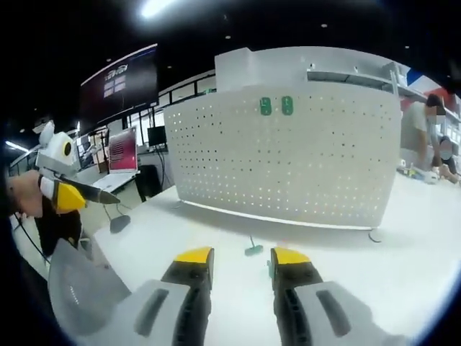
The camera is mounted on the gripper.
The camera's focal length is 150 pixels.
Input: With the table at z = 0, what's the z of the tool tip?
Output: 18.3 cm
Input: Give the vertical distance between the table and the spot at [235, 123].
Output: 28.1 cm
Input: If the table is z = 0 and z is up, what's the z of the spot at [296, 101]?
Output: 32.5 cm
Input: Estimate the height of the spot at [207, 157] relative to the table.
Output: 18.8 cm
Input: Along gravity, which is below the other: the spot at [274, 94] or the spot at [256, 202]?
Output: the spot at [256, 202]
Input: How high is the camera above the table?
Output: 27.9 cm
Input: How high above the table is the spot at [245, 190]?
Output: 9.5 cm
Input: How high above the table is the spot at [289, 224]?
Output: 0.0 cm
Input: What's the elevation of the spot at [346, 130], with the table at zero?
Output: 26.5 cm
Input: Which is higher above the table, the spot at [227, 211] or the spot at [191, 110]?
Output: the spot at [191, 110]
